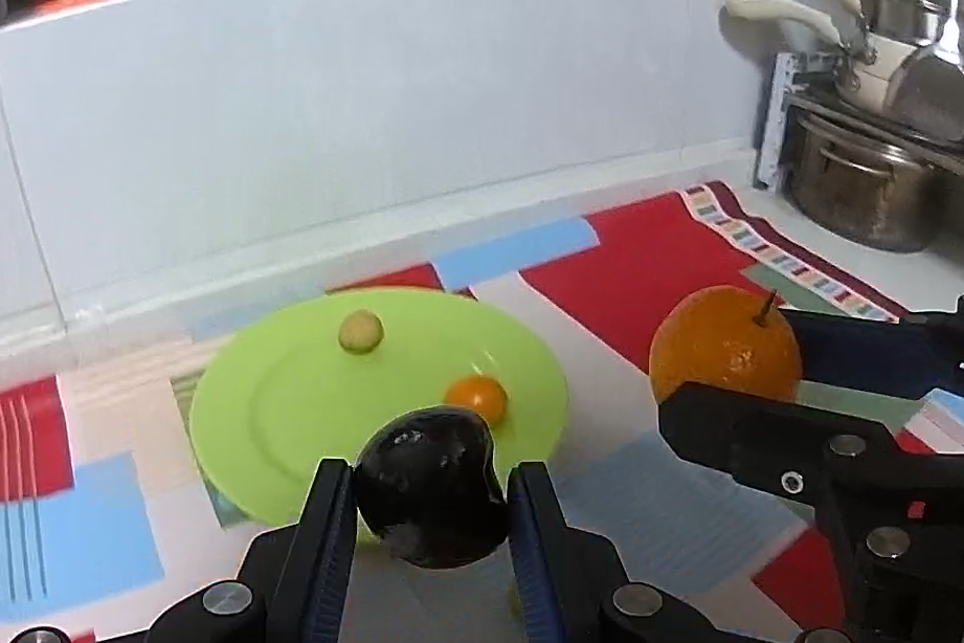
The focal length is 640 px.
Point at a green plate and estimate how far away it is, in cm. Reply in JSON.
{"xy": [284, 401], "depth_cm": 38.1}
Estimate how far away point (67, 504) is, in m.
0.313
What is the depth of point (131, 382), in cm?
39.1
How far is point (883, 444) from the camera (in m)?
0.094
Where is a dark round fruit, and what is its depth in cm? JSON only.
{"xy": [424, 482], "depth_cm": 10.7}
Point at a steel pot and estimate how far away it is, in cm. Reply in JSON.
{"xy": [866, 189], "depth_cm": 53.4}
